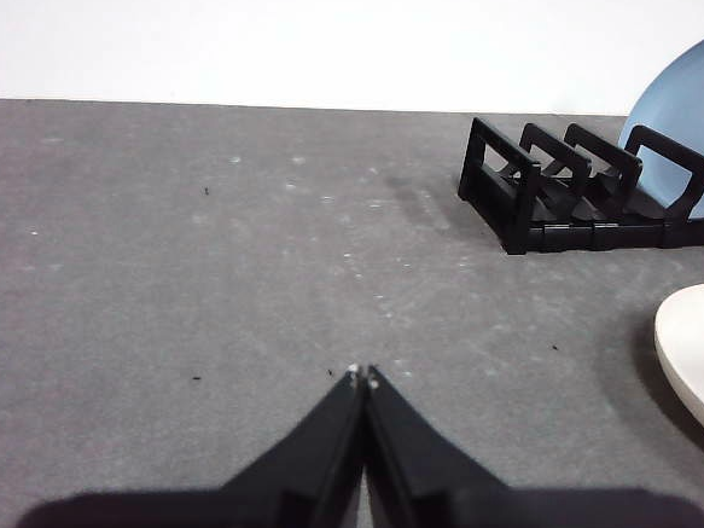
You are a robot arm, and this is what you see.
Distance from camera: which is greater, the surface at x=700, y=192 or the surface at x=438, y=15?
The surface at x=438, y=15.
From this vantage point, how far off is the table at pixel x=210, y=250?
Approximately 416 millimeters.
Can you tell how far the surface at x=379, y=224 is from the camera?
Approximately 479 millimeters.
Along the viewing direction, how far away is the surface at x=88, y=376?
Approximately 296 millimeters.
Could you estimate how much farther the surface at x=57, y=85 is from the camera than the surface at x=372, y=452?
Approximately 595 millimeters.
